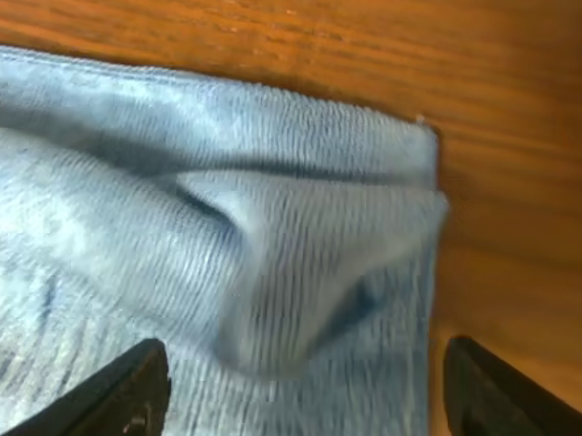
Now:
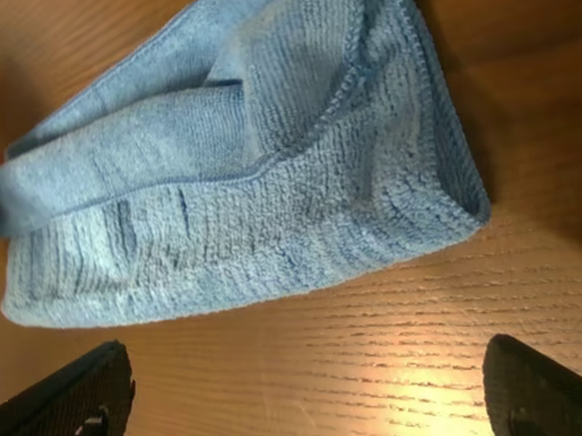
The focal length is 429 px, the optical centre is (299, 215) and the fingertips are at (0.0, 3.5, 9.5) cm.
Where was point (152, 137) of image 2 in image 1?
[61, 209]
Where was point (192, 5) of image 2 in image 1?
[194, 79]
